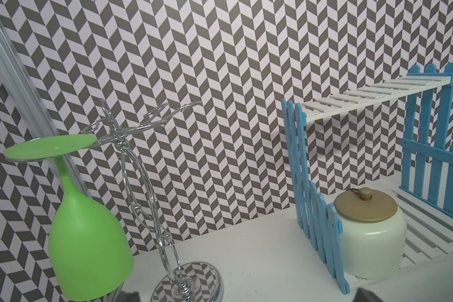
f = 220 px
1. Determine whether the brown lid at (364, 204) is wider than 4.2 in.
No.
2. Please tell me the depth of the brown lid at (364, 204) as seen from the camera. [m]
0.390 m.
